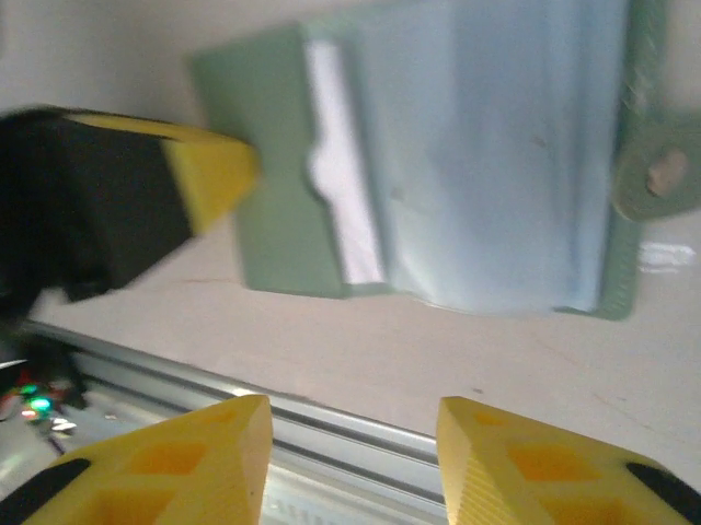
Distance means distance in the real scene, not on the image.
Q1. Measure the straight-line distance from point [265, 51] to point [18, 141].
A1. Going straight from point [265, 51] to point [18, 141] covers 8.6 cm.

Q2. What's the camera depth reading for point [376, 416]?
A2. In camera coordinates, point [376, 416] has a depth of 22.1 cm.

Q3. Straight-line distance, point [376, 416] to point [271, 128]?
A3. The Euclidean distance from point [376, 416] to point [271, 128] measures 14.9 cm.

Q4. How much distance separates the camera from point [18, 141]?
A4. From the viewpoint of this photo, point [18, 141] is 13.0 cm away.

